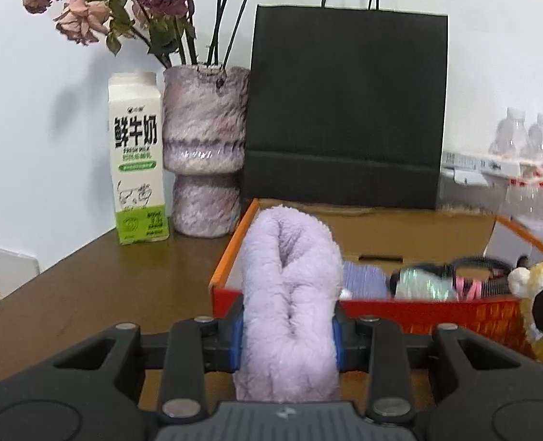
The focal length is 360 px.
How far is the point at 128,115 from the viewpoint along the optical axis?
1.404 ft

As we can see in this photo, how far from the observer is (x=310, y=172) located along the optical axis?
45.4 centimetres

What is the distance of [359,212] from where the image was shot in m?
0.430

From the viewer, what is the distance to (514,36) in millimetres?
434

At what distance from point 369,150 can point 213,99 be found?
0.210 metres

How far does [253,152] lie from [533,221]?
16.44 inches

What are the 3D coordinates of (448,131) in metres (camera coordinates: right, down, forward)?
(0.281, -0.141, 0.510)

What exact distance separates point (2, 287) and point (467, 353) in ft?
3.646

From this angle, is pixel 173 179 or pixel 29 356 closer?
pixel 29 356

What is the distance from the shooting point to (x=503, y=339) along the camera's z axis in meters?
0.219

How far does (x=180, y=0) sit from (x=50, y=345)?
384mm

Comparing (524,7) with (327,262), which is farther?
(524,7)

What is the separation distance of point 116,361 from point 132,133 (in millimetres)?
417

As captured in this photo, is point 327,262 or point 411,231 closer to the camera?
point 327,262

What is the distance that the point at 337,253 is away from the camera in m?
0.151

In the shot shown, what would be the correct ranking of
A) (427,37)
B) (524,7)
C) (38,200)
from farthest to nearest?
1. (38,200)
2. (524,7)
3. (427,37)

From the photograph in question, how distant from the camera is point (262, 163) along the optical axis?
0.463 m

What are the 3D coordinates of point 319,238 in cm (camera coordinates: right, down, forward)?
(2.1, 0.8, 15.7)

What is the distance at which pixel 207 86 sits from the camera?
437 mm

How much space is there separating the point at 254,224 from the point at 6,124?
2.733 ft

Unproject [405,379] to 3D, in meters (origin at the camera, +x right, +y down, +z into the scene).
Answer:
(0.029, 0.035, 0.069)

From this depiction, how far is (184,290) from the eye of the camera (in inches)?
14.26

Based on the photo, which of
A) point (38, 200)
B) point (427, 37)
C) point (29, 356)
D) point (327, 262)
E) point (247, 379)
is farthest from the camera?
point (38, 200)
